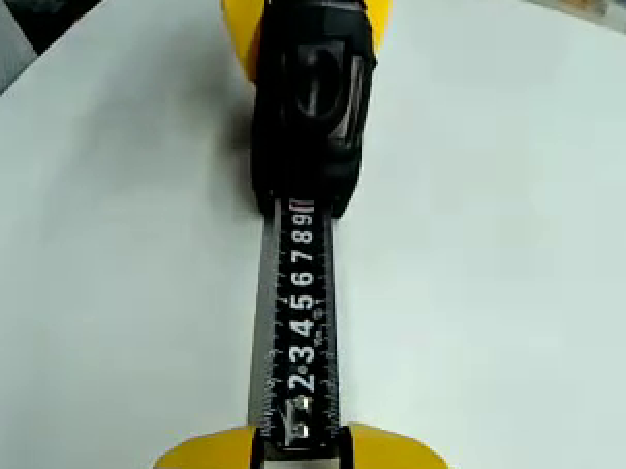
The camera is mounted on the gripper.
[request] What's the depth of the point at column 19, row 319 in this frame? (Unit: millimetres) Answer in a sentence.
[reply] Seen from the camera, the point at column 19, row 319 lies at a depth of 144 mm.
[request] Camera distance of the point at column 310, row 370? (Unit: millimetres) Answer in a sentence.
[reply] The z-distance from the camera to the point at column 310, row 370 is 133 mm.
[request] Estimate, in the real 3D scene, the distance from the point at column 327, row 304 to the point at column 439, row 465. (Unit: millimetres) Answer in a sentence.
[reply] The straight-line distance between the point at column 327, row 304 and the point at column 439, row 465 is 76 mm.
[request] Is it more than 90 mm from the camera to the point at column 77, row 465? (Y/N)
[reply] Y
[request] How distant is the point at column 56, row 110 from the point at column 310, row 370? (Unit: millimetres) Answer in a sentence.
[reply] A string stretched from the point at column 310, row 370 to the point at column 56, row 110 would measure 230 mm.
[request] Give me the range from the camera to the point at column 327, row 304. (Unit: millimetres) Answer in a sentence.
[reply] The point at column 327, row 304 is at a depth of 150 mm.
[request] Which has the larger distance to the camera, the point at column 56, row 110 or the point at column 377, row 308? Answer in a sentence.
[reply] Of the two, the point at column 56, row 110 and the point at column 377, row 308, the farther is the point at column 56, row 110.
